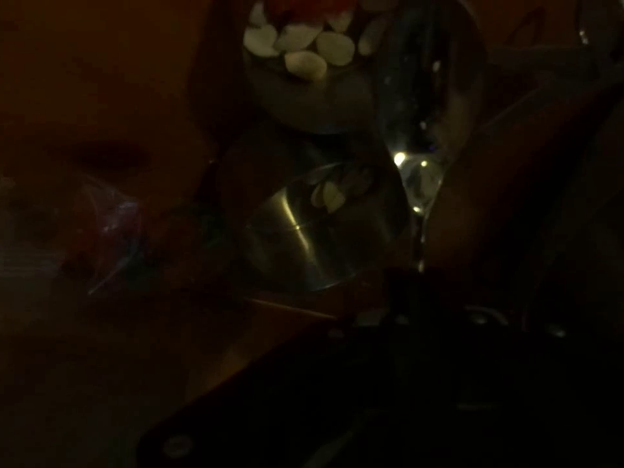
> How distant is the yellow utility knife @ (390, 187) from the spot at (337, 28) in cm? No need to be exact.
not in view
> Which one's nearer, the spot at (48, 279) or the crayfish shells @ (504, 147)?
crayfish shells not visible
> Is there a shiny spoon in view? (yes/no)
yes
